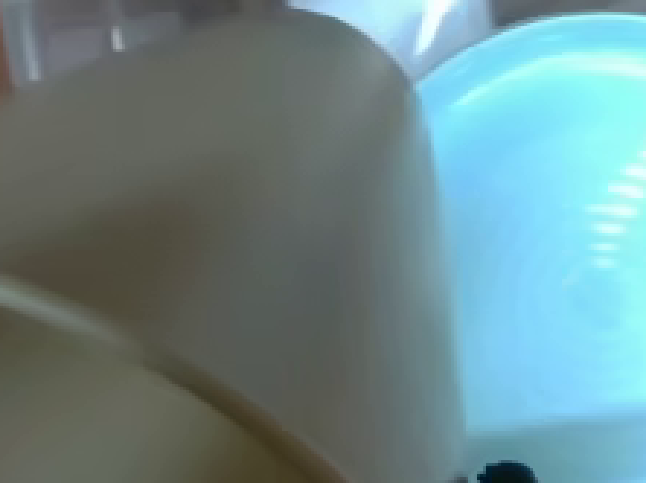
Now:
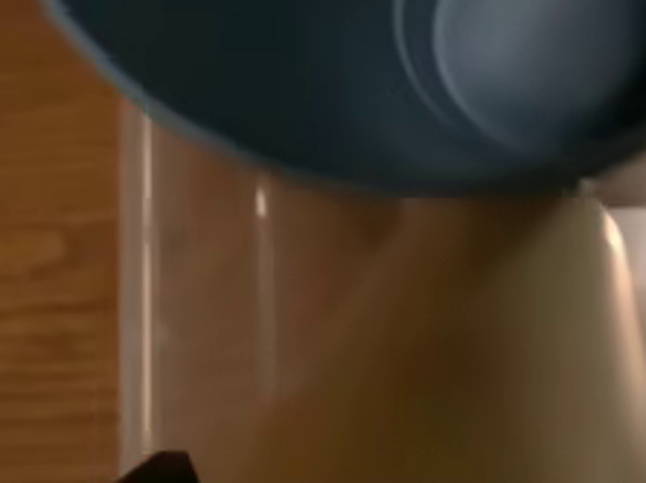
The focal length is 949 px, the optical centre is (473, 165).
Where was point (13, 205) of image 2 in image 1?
out of view
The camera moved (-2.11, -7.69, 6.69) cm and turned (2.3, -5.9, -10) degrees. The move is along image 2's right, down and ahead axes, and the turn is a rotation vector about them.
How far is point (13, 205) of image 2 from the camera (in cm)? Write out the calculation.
Same point in image 1: out of view, so can't triangulate
Depth ≈ 32.0 cm
